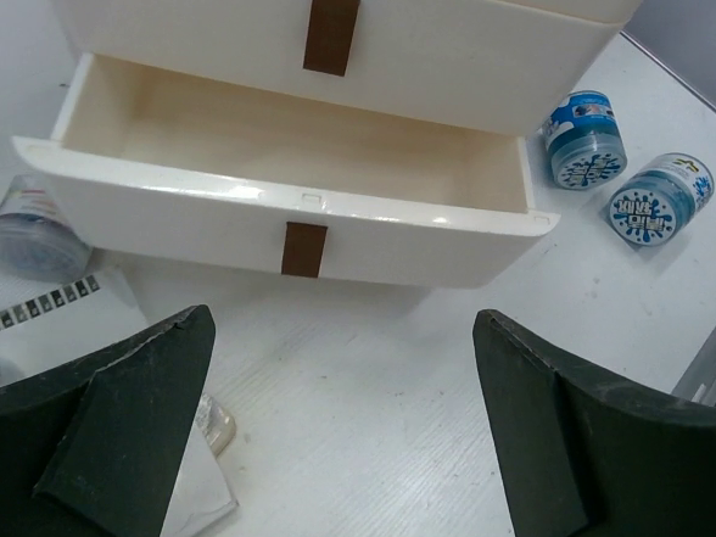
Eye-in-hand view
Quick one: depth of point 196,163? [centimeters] 29.9 cm
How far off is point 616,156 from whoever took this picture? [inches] 16.8 in
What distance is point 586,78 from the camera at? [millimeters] 551 mm
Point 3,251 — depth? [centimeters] 30.1 cm
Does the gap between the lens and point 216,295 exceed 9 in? Yes
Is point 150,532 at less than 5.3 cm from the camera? No
